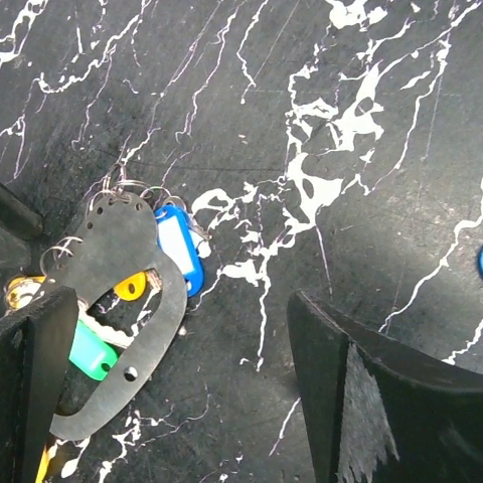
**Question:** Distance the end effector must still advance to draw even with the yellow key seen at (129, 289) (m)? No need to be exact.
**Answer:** 0.05 meters.

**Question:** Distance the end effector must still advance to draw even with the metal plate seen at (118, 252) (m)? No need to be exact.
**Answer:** 0.07 meters.

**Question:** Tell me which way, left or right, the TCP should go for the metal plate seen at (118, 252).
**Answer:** Left, no doubt.

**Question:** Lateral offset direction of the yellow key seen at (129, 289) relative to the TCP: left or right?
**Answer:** The answer is left.

